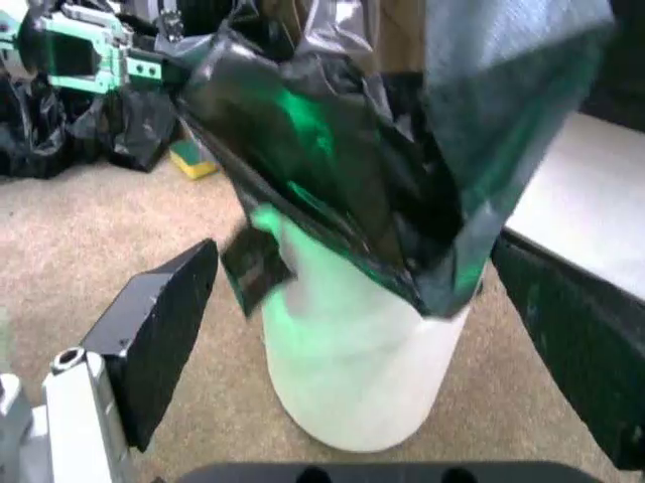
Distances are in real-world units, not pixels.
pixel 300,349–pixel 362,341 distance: 64 millimetres
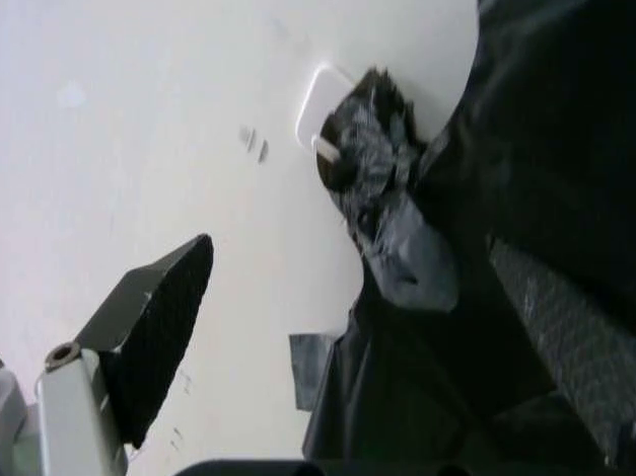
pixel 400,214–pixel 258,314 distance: 202 millimetres
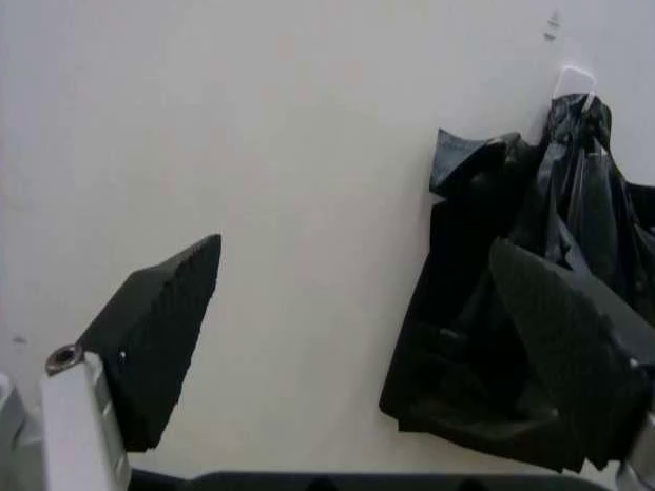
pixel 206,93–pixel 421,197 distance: 315 millimetres
